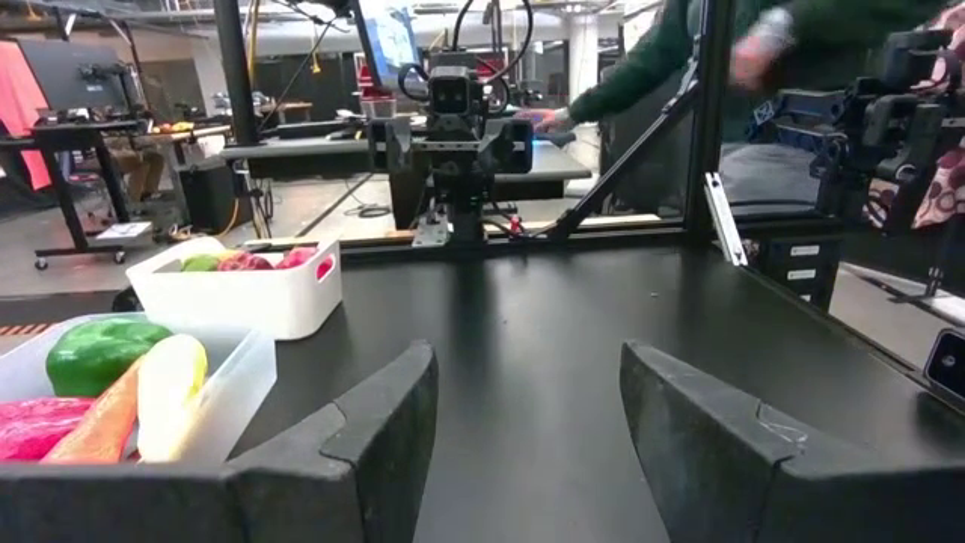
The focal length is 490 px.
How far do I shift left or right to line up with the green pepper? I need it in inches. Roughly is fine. left: 12 in
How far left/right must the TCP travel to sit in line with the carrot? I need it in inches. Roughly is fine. left: 9 in
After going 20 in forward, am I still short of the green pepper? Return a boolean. false
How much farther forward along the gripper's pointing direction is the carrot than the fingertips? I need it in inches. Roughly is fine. 5 in
